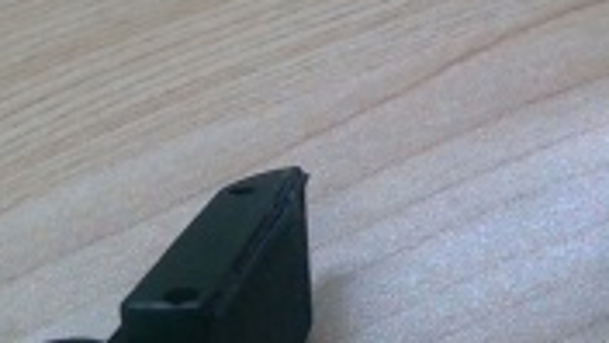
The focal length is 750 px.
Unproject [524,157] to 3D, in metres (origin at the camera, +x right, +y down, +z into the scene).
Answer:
(0.035, -0.002, 0.116)

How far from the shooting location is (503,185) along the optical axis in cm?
11.4

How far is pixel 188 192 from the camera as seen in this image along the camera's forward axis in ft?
0.40

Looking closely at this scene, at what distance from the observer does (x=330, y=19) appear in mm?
137

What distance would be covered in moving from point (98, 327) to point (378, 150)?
49mm

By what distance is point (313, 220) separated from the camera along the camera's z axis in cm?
11.6

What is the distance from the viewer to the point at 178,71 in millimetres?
136

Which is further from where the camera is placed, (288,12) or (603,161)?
(288,12)

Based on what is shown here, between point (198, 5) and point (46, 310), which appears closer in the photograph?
point (46, 310)

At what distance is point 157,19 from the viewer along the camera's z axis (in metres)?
0.14

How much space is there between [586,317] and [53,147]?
0.09 meters

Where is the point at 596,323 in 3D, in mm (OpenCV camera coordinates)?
(41, 22, 100)

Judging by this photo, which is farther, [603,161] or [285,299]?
[603,161]

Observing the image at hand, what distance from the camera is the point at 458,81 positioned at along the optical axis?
0.13 metres

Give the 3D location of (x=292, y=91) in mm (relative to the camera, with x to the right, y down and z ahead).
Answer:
(-1, -13, 130)

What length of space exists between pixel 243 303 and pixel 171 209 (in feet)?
0.18

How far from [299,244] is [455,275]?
0.03 metres

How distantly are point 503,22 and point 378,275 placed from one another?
0.05 meters

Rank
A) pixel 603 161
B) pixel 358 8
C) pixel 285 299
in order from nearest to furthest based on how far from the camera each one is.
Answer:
pixel 285 299 → pixel 603 161 → pixel 358 8

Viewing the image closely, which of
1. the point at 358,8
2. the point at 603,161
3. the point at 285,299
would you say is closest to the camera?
the point at 285,299

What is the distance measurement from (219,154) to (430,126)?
34mm

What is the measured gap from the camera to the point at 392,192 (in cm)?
11.7

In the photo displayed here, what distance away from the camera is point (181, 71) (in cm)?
13.6
